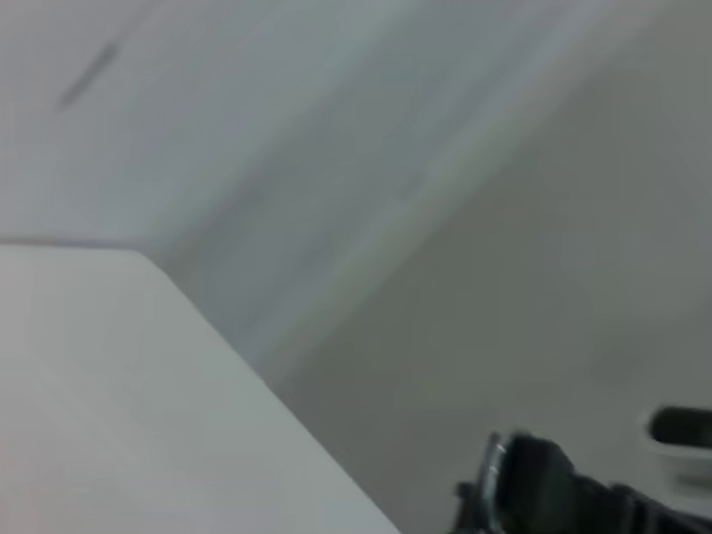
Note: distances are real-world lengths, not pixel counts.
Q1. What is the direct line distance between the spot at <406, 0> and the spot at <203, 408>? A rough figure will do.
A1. about 336 millimetres

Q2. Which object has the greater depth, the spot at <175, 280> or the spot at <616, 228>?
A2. the spot at <616, 228>

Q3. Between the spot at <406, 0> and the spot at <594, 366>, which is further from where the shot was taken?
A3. the spot at <594, 366>

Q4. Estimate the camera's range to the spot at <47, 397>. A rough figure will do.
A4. about 584 millimetres

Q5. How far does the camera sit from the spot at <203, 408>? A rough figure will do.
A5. about 726 millimetres

